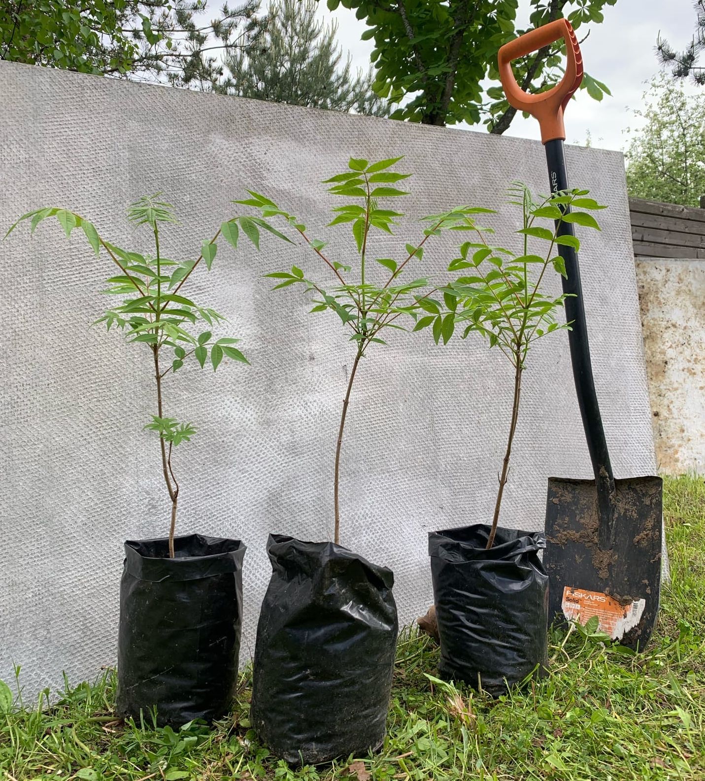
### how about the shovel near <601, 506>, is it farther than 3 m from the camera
No

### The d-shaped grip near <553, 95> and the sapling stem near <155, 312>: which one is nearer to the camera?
The sapling stem

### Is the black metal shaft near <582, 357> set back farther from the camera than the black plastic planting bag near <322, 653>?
Yes

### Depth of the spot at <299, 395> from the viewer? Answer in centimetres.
172.0 cm

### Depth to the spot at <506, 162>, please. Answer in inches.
76.0 in

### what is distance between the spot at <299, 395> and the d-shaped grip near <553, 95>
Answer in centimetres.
73.1 cm

